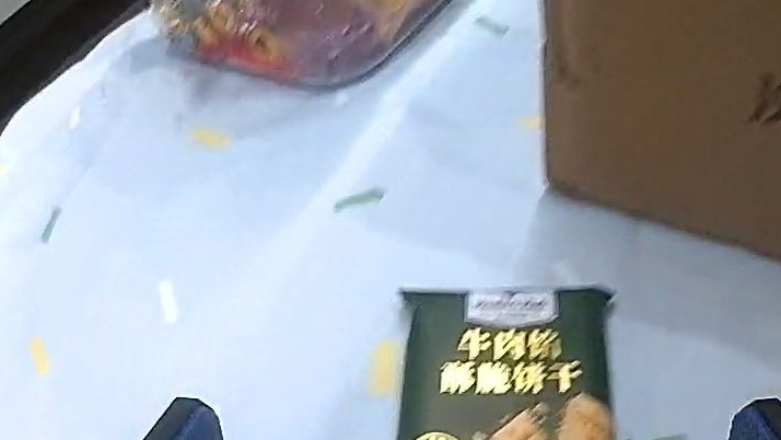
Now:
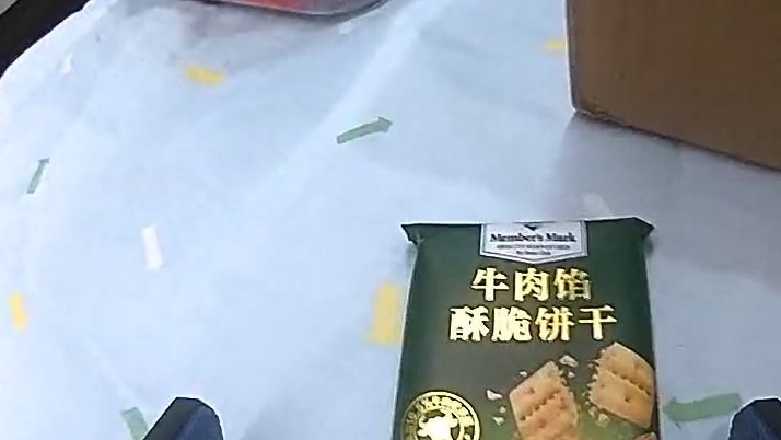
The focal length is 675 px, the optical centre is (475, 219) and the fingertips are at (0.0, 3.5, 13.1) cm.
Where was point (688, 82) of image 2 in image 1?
[647, 168]
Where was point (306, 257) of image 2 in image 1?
[311, 315]
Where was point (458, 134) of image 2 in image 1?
[443, 204]
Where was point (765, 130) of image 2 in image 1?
[713, 209]
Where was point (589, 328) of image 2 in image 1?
[559, 380]
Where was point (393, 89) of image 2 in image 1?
[385, 160]
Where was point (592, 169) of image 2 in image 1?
[561, 239]
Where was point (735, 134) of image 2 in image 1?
[688, 211]
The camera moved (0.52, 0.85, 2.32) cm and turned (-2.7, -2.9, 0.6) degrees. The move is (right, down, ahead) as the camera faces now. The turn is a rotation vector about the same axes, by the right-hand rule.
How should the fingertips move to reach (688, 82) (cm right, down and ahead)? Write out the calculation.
Match in image 1: (647, 168)
Lens distortion: too large to triangulate
Depth by eye ~ 14.0 cm
Right of the camera ~ 4.6 cm
Down from the camera ~ -3.0 cm
Offset = (right, down, depth) - fingertips = (4.6, -3.0, 14.0) - (0.0, 3.5, 13.1) = (4.6, -6.5, 0.9) cm
Would the fingertips close on that exact spot? no
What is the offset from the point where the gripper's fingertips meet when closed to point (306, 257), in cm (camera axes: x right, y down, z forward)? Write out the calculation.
Match in image 1: (311, 315)
Lens distortion: small
Without the rotation = (311, 315) rotated by (2.7, 2.9, -0.6) degrees = (348, 283)
Shift in x = 348 - 306 = 42 px
Pixels from centre = 348 - 475 = -127 px
Depth = (focal length * move right - pixels from centre * move ahead) / shift = (675 * 0.52 - (-127) * 2.32) / 42 = (351 - (-294.64)) / 42 = 645.64 / 42 = 15.4 cm
Right of the camera = (x - centre x) * depth / focal length = (306 - 475) * 15.4 / 675 = -3.9 cm
Down from the camera = (y - centre y) * depth / focal length = (257 - 219) * 15.4 / 675 = 0.9 cm
Offset = (right, down, depth) - fingertips = (-3.9, 0.9, 15.4) - (0.0, 3.5, 13.1) = (-3.9, -2.6, 2.3) cm
Would the fingertips close on that exact spot? no
